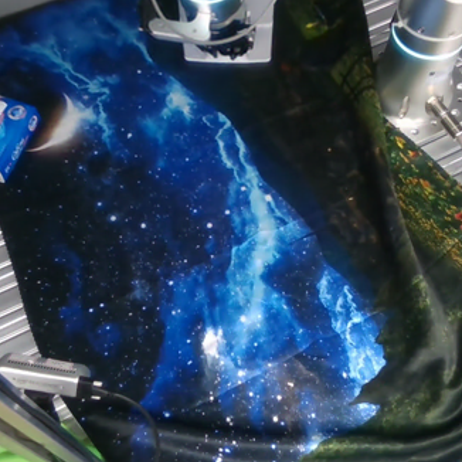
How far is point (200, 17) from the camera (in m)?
0.937
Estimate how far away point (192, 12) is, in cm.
92.8
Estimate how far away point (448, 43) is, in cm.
105.0
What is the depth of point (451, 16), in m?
0.995
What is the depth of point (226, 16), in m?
0.942
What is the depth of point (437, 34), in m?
1.031
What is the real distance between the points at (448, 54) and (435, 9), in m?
0.111
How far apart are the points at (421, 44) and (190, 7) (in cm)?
38.6
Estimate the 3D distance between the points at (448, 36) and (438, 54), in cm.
4.3
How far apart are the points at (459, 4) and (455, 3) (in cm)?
0.8
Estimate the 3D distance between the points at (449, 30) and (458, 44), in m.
0.057
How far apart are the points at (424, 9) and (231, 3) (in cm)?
30.4
